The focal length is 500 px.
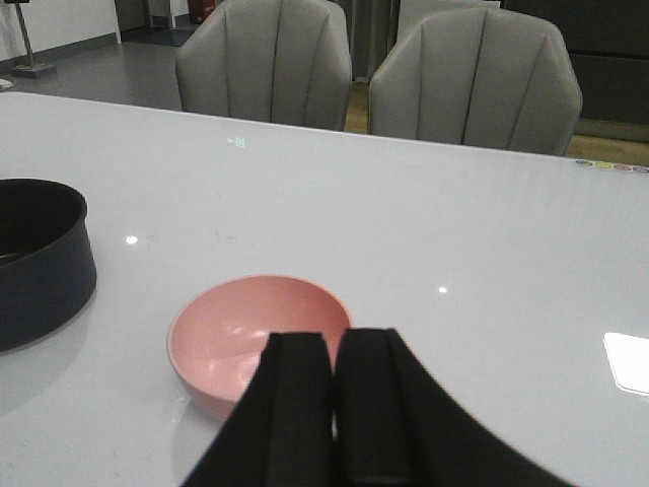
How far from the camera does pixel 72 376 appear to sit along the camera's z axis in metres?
0.401

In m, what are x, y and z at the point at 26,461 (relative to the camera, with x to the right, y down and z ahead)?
(-0.199, 0.155, 0.339)

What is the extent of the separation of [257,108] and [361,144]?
0.599 m

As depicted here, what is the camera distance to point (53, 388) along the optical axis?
39.2 centimetres

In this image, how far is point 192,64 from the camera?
125.2 cm

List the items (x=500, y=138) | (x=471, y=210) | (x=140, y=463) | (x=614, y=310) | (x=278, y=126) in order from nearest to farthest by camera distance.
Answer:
1. (x=140, y=463)
2. (x=614, y=310)
3. (x=471, y=210)
4. (x=278, y=126)
5. (x=500, y=138)

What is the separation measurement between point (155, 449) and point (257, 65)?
112.5cm

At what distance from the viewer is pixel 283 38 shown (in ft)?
4.214

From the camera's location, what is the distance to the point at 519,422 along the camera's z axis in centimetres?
37.3

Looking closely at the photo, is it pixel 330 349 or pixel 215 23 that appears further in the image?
pixel 215 23

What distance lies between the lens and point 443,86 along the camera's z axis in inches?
46.46

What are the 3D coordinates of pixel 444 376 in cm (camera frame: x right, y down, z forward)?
(10.0, 11.8, 40.9)

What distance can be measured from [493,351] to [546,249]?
19.4cm

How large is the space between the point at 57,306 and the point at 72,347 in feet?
0.121

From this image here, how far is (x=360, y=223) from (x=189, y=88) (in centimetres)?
84.2

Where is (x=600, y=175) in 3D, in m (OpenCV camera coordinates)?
(0.408, -0.083, 0.737)

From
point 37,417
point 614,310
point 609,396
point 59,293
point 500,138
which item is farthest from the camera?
point 500,138

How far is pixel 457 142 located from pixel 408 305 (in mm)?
834

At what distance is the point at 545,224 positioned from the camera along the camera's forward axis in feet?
2.025

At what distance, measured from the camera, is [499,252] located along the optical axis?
1.856 ft

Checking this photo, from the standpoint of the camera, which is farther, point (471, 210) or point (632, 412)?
point (471, 210)

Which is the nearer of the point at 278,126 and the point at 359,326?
the point at 359,326

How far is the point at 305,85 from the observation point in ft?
4.179
